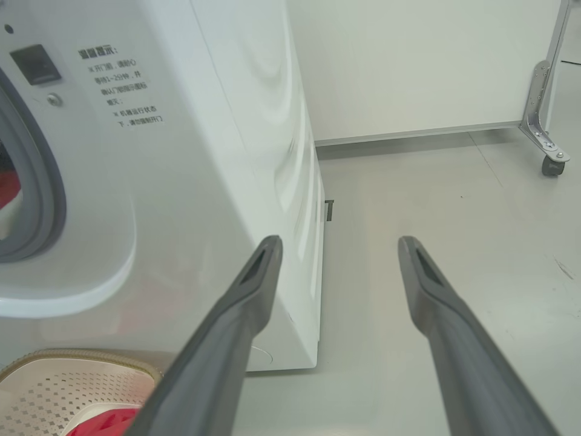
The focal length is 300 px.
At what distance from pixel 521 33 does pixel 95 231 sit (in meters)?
0.908

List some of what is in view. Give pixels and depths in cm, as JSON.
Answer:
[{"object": "caster", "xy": [549, 166], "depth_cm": 65.8}]

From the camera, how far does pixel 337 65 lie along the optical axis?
747 millimetres

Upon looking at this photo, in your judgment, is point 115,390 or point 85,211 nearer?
point 85,211

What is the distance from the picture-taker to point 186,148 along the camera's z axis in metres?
0.210

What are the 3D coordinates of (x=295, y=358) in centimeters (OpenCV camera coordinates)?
(0.5, 20.3, 42.1)

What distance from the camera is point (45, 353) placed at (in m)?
0.434

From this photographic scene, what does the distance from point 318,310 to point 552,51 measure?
821 mm

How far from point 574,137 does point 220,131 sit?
103.9cm

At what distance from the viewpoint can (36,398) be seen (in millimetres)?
452

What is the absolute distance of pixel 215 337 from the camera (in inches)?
2.69

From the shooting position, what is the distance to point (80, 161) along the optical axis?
0.813 feet

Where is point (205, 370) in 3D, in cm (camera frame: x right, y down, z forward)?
(-1.8, 3.1, 6.1)

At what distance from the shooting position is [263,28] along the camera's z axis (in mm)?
385

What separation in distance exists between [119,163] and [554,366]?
583 mm

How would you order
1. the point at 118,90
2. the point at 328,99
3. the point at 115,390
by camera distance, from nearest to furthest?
the point at 118,90, the point at 115,390, the point at 328,99

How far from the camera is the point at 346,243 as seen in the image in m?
0.666

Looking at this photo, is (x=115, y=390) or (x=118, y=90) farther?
(x=115, y=390)
